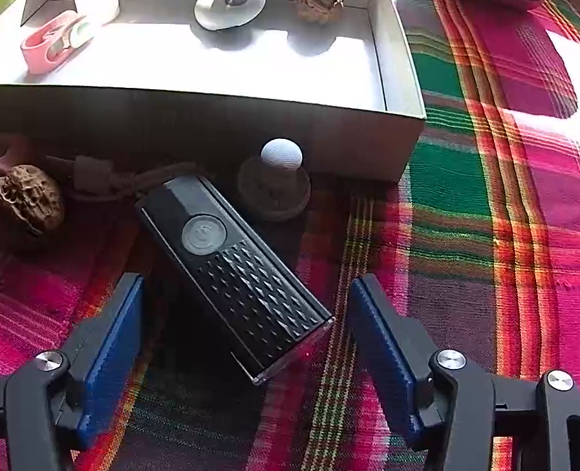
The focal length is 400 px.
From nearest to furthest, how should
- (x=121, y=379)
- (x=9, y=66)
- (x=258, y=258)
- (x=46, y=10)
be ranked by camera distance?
(x=121, y=379) < (x=258, y=258) < (x=9, y=66) < (x=46, y=10)

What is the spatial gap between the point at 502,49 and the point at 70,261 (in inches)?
11.18

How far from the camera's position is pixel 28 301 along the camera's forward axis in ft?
0.38

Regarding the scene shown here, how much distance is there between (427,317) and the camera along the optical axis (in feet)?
0.42

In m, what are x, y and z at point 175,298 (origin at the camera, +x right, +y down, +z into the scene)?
(-0.037, 0.021, 0.125)

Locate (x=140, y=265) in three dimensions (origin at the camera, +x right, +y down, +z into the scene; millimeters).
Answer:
(-51, 11, 129)

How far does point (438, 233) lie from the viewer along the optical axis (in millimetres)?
146

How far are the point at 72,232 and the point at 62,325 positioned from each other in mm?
37

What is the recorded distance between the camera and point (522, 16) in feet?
0.88

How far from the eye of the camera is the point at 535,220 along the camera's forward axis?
0.15m

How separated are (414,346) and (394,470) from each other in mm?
47

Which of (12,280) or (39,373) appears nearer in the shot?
(39,373)

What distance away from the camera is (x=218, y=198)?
4.71 inches

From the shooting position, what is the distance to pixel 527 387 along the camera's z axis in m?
0.08

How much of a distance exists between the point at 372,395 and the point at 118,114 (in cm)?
12.9

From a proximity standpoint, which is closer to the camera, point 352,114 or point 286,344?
point 286,344

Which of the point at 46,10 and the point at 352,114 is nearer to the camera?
the point at 352,114

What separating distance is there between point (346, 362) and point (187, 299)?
55 mm

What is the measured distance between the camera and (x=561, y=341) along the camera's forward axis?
125mm

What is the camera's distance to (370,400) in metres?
0.11

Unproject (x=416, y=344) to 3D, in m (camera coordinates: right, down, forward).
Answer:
(0.030, 0.026, 0.089)

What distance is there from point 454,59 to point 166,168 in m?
0.18

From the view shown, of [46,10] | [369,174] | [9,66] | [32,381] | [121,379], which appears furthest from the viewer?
[46,10]
